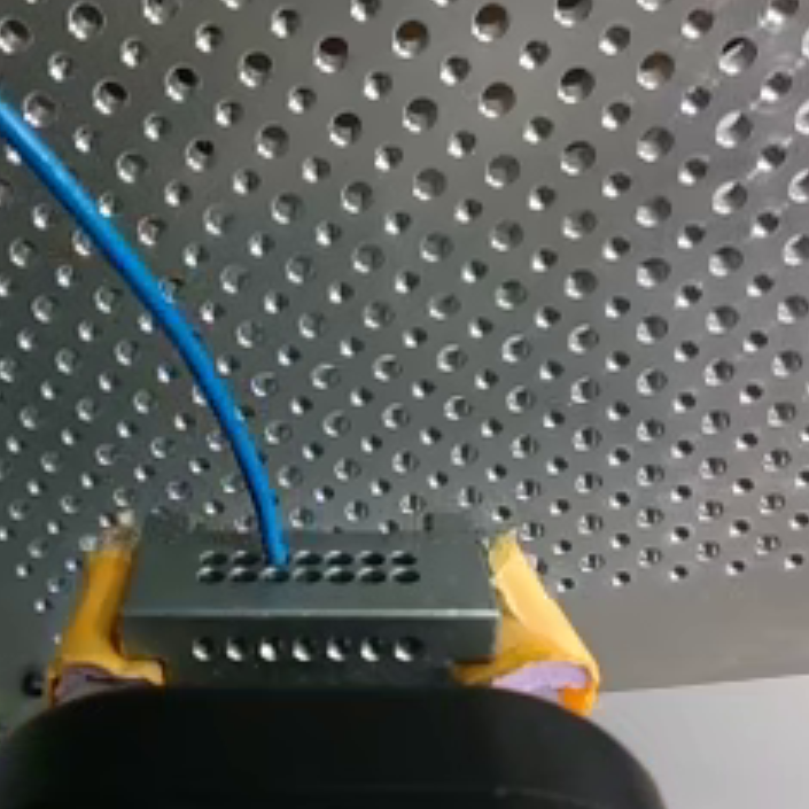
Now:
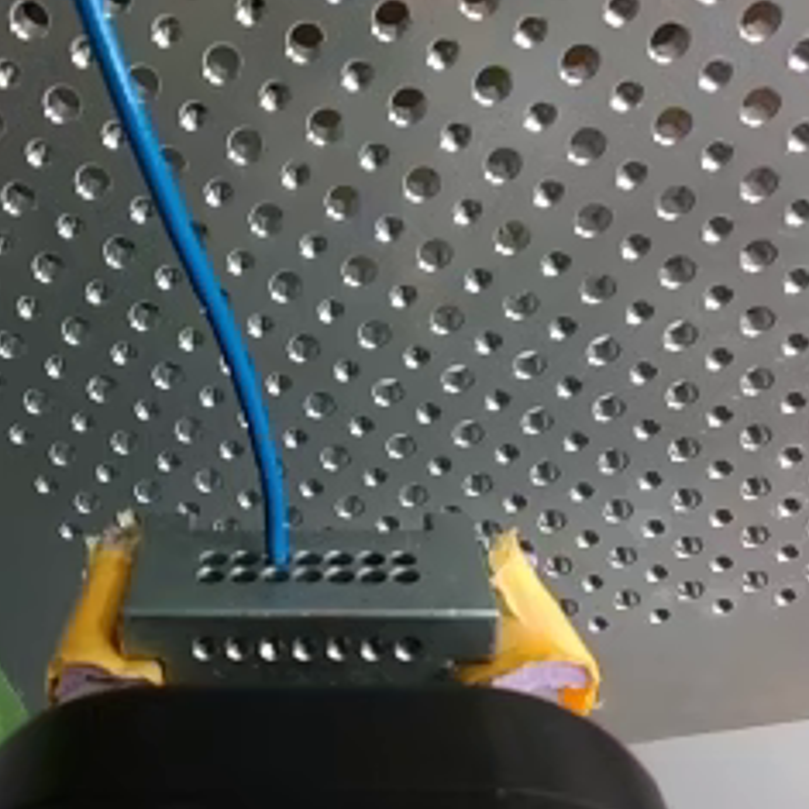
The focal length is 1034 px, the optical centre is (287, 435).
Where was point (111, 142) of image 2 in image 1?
[15, 158]
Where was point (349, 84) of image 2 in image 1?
[221, 120]
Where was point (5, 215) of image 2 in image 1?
out of view
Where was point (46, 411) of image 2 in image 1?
out of view
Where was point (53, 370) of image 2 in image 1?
out of view
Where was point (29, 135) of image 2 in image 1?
out of view
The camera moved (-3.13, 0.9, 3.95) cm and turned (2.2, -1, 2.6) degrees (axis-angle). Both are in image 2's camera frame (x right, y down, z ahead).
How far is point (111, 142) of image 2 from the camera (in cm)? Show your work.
Match in image 1: (15, 158)
Lens distortion: small
Corrected for the turn = (15, 158) rotated by (-2.2, 1, -2.6) degrees = (25, 213)
Disparity in x = 25 − 111 = -86 px
Pixels from centre = 25 − 287 = -262 px
Depth = (focal length × move right − pixels from centre × move ahead) ÷ disparity = (1034 × (-3.13) − (-262) × 3.95) ÷ (-86) = (-3236.42 − (-1034.9)) ÷ (-86) = -2201.52 ÷ (-86) = 25.6 cm
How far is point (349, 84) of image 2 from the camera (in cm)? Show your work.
Match in image 1: (221, 120)
Lens distortion: small
Corrected for the turn = (221, 120) rotated by (-2.2, 1, -2.6) degrees = (227, 166)
Disparity in x = 227 − 349 = -122 px
Pixels from centre = 227 − 287 = -60 px
Depth = (focal length × move right − pixels from centre × move ahead) ÷ disparity = (1034 × (-3.13) − (-60) × 3.95) ÷ (-122) = (-3236.42 − (-237)) ÷ (-122) = -2999.42 ÷ (-122) = 24.6 cm
